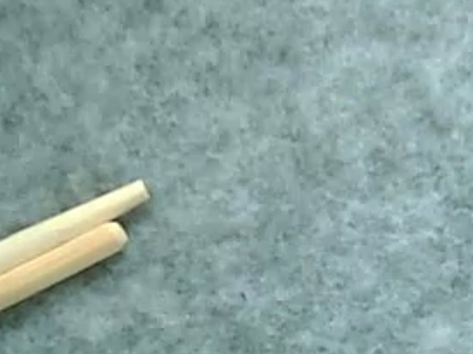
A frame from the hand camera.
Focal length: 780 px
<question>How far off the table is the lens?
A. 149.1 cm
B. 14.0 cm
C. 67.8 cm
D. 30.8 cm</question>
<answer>B. 14.0 cm</answer>
